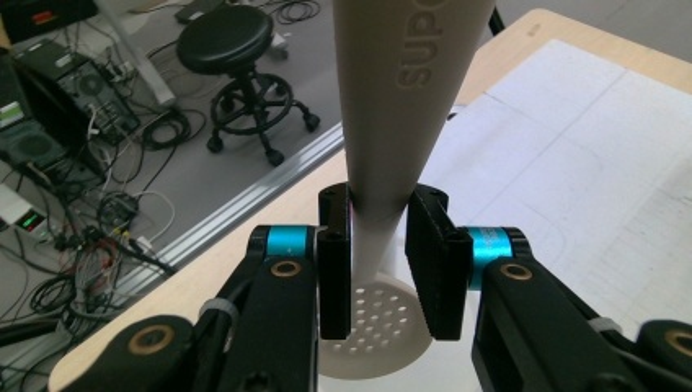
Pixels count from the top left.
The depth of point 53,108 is 1.3 meters.
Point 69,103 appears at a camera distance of 1.3 meters.
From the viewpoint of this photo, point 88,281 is 1.2 meters away.
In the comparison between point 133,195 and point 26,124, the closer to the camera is point 26,124.
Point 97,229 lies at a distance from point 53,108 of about 0.5 meters.
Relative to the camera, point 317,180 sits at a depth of 0.5 meters.
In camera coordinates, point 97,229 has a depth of 1.3 meters.
